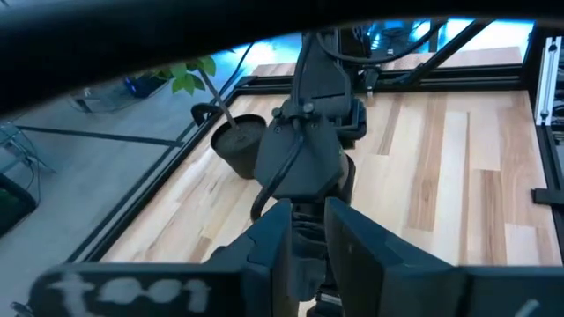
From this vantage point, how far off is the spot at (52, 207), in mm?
That's 2377 millimeters.

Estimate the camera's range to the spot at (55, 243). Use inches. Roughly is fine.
Estimated at 80 inches.

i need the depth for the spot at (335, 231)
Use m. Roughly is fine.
Estimated at 0.09 meters.

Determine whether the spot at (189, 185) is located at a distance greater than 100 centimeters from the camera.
no

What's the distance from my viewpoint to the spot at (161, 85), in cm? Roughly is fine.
Somewhere near 360 centimeters.

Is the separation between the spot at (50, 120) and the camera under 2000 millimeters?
no

